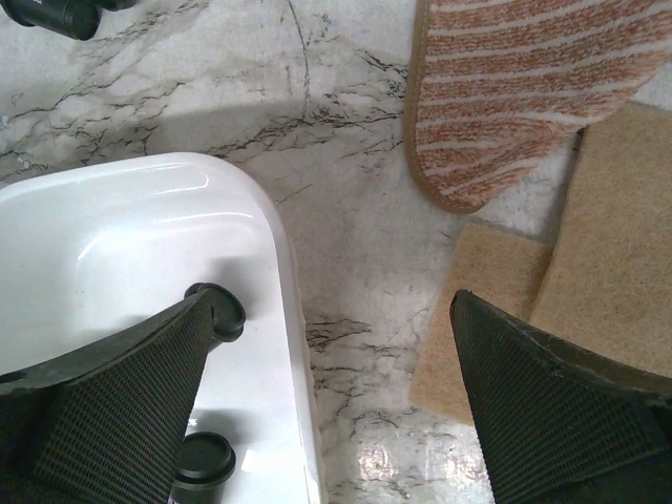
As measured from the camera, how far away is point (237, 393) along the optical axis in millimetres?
232

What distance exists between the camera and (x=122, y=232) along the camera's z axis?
241mm

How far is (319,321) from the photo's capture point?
9.07 inches

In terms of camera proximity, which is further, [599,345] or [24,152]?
[24,152]

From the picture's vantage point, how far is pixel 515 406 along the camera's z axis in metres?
0.10

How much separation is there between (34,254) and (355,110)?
0.628ft

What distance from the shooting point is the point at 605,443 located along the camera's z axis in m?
0.07

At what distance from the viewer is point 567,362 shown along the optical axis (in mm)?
84

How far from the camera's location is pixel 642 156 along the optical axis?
0.659ft

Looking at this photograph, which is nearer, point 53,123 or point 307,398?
point 307,398

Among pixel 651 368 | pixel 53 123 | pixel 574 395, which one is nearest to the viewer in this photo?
pixel 574 395

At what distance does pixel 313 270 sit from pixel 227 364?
0.239ft

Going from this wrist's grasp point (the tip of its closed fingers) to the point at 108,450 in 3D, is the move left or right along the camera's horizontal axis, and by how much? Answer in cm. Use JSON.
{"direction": "left", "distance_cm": 4.0}

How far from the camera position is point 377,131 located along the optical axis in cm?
23.0

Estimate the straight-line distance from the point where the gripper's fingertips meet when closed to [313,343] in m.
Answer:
0.09

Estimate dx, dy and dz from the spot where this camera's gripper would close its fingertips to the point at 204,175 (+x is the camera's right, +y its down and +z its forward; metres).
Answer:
(-0.055, -0.053, 0.037)

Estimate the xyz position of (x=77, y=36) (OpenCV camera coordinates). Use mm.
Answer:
(-156, -130, 243)

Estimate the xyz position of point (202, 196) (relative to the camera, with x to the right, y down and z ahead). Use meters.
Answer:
(-0.073, -0.031, 0.222)

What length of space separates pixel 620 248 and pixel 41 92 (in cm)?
34.3

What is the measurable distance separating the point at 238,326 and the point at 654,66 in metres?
0.22

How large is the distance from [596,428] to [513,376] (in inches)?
1.21

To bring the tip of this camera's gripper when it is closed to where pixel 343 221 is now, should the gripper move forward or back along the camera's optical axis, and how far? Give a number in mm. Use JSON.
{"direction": "forward", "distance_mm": 81}

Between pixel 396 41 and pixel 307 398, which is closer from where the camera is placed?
pixel 307 398

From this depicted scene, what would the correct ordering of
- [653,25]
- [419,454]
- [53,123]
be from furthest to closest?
[53,123]
[419,454]
[653,25]

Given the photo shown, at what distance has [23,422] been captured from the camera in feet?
0.20

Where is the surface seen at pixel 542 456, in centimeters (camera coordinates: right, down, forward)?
(4.2, 4.2, 8.5)

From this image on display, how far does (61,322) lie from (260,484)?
148 mm
